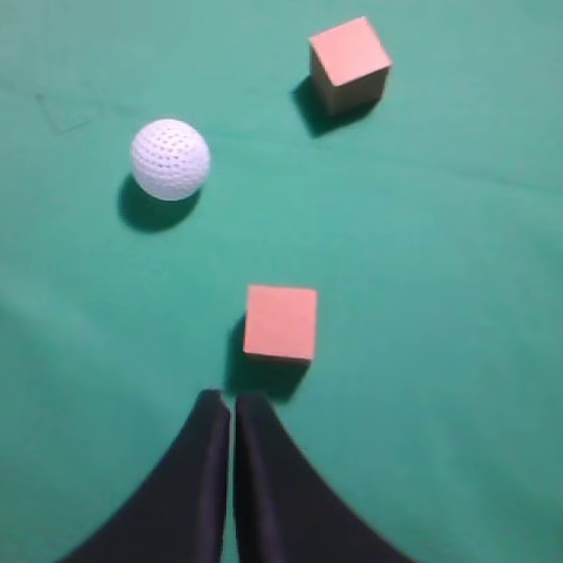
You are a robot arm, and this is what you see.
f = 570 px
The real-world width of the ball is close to 0.040 meters.
